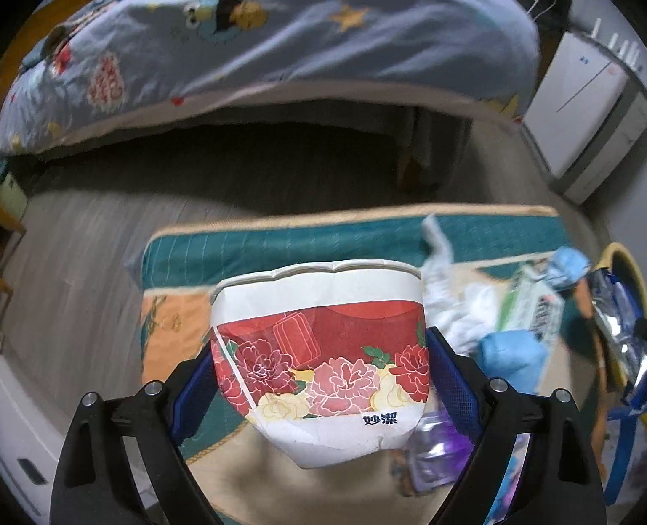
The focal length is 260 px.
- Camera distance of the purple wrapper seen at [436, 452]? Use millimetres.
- ~147 millimetres
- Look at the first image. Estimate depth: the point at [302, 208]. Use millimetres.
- ~530 millimetres
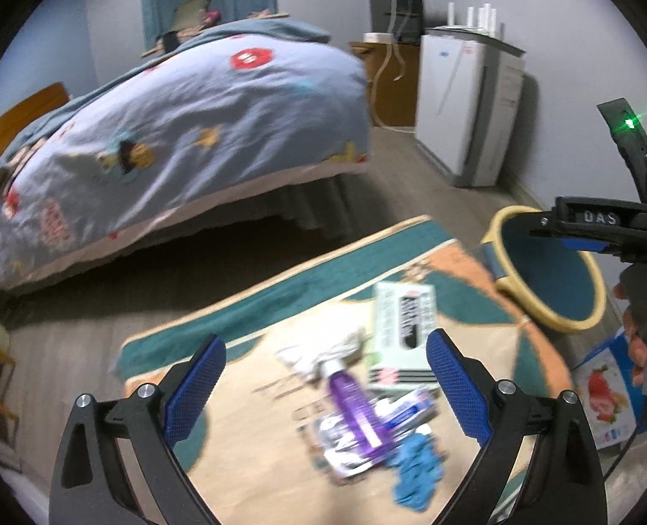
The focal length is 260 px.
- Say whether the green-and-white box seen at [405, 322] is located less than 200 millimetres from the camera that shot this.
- nope
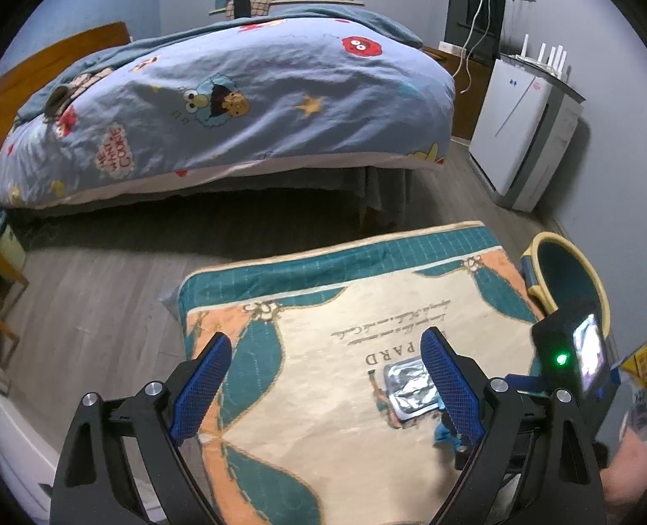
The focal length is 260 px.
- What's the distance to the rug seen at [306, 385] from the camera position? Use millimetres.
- ~260 millimetres
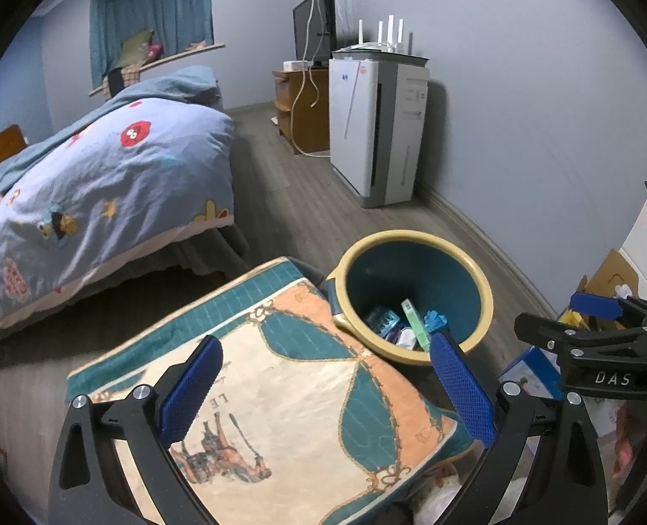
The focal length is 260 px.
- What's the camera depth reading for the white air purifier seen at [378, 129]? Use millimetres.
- ~765 millimetres
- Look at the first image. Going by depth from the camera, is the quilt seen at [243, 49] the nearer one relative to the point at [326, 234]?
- nope
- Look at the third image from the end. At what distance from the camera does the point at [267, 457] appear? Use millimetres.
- ~197 millimetres
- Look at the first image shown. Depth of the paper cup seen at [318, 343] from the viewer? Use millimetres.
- ~86 millimetres
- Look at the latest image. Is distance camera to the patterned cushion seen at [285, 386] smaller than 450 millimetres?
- yep
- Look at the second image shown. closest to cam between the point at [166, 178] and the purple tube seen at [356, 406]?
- the purple tube seen at [356, 406]
